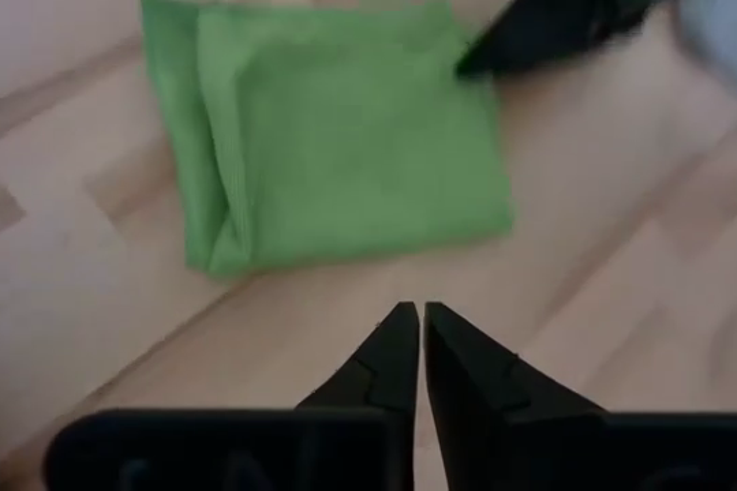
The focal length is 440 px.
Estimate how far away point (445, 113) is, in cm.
28.7
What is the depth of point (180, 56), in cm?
25.2
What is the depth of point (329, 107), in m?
0.27
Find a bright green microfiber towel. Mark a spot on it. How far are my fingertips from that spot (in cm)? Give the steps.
Where the fingertips would meet: at (424, 326), depth ≈ 11.0 cm
Bright green microfiber towel: at (333, 135), depth ≈ 26.9 cm
Forward = object depth − fingertip depth = 26.9 − 11.0 = 15.9 cm
Right of the fingertips ≈ -4.1 cm
Down from the fingertips ≈ -8.9 cm
Straight-line distance = √(forward² + right² + down²) = √(15.9² + (-4.1)² + (-8.9)²) = 18.7 cm
